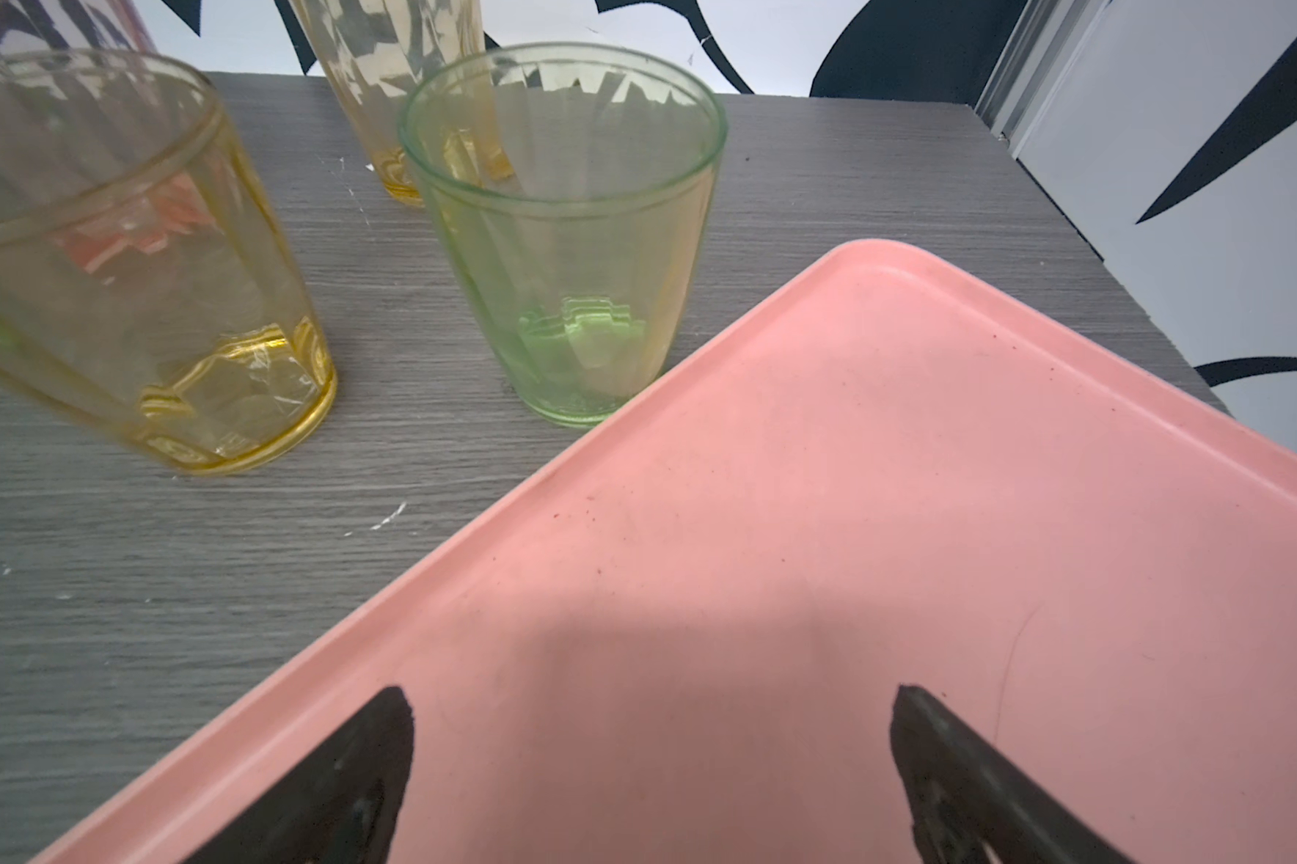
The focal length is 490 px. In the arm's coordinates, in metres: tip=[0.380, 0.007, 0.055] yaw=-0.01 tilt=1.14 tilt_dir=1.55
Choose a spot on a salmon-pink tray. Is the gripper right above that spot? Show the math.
Salmon-pink tray: pixel (903, 492)
Going straight down, the gripper lands at: (650, 741)
Offset right in the image ≈ 0.090 m
Offset up in the image ≈ 0.071 m
Image right, in the arm's axes = (cos(yaw), sin(yaw)) = (cos(-0.01), sin(-0.01)) = (1.000, -0.010)
Image up, in the arm's axes = (-sin(yaw), cos(yaw)) = (0.010, 1.000)
Move = offset right * image right + offset up * image up = 0.090 * (1.000, -0.010) + 0.071 * (0.010, 1.000) = (0.091, 0.070) m
Target = tip + move = (0.380, 0.007) + (0.091, 0.070) = (0.471, 0.077) m
Distance to move = sqrt(0.091^2 + 0.070^2) = 0.115 m
Lined up (within 0.02 m)? 0.115 >= 0.02, so no
